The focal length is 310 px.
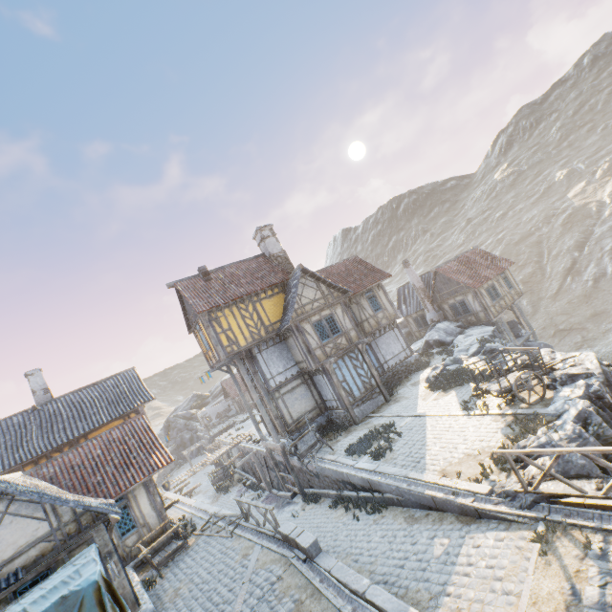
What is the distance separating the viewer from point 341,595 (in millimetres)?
7273

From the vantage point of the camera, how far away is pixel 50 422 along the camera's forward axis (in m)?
19.2

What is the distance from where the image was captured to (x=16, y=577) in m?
9.03

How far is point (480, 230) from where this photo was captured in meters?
76.8

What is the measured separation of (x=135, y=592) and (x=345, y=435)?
423 inches

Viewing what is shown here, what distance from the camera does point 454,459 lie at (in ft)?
33.2

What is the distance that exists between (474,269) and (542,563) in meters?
25.8

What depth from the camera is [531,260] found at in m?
51.6

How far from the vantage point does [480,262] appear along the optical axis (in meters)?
28.7

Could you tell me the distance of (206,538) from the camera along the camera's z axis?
536 inches

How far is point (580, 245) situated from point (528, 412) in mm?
50211

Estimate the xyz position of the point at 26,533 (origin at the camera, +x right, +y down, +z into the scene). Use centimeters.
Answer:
(-874, 710, 956)

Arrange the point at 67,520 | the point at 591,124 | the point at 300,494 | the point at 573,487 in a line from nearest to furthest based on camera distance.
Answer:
the point at 573,487
the point at 67,520
the point at 300,494
the point at 591,124

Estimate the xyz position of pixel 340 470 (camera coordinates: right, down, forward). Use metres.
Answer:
(1.50, 7.10, 13.18)

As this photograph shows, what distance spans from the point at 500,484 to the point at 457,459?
224cm

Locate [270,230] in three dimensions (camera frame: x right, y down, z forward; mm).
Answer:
(-2732, -5719, 23312)

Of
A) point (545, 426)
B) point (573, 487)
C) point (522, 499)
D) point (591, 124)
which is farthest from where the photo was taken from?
point (591, 124)

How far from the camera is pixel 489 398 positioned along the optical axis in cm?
1295

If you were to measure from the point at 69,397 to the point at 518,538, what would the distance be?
988 inches

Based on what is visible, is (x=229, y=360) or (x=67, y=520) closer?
(x=67, y=520)

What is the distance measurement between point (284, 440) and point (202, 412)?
35848mm

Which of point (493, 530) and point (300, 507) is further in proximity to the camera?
point (300, 507)
